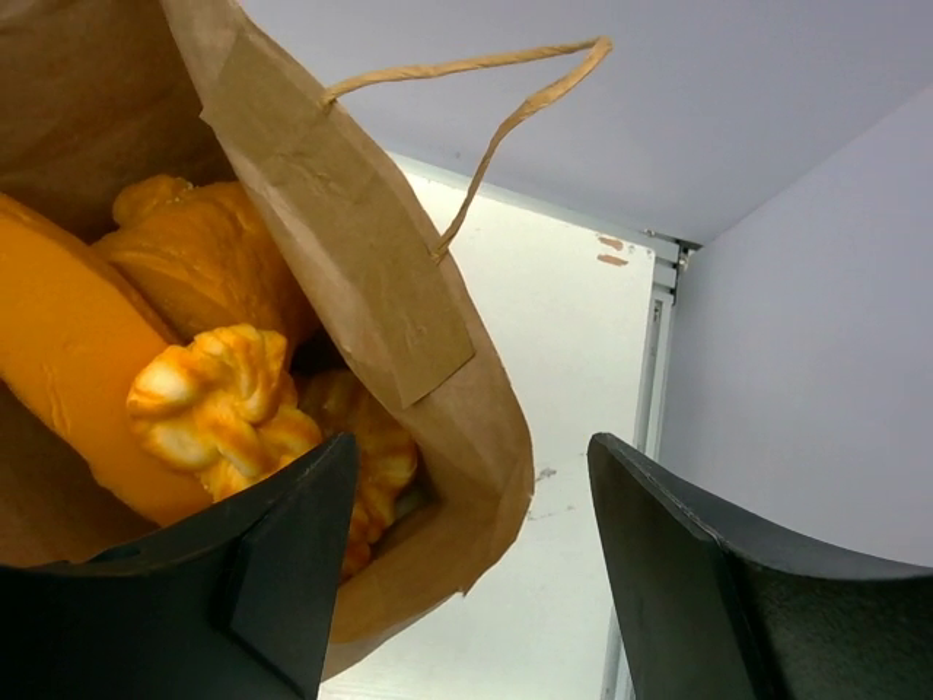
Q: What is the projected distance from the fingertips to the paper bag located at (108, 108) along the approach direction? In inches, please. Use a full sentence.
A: Only counting the approach direction, the paper bag located at (108, 108) is forward of the fingertip plane by 6.6 in.
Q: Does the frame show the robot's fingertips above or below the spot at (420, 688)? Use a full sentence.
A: The robot's fingertips appear above the spot at (420, 688) in the frame.
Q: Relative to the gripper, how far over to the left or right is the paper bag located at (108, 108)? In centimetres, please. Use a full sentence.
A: The TCP must translate sideways to align with the paper bag located at (108, 108), by 16.6 cm to the left.
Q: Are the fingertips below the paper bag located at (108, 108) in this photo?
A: Yes.
